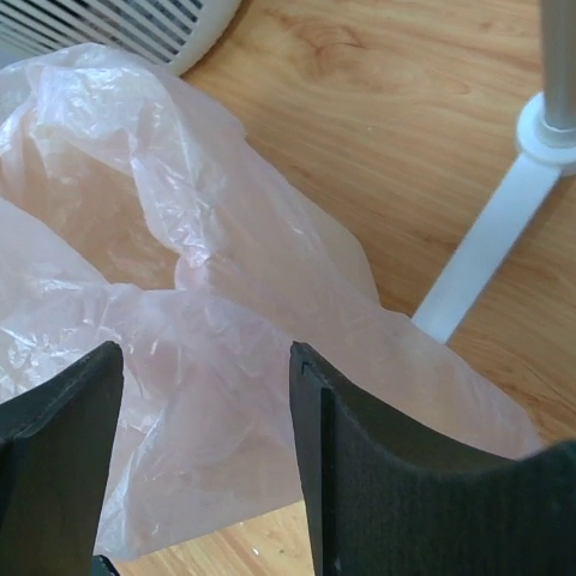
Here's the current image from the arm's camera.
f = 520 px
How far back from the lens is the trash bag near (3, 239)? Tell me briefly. The trash bag near (3, 239) sits 8.2 in from the camera.
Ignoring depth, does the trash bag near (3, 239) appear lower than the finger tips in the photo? No.
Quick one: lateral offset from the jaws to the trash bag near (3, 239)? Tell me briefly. Measured left/right from the fingertips, the trash bag near (3, 239) sits 3.3 in left.
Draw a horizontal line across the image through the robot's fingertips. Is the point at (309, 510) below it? Yes.
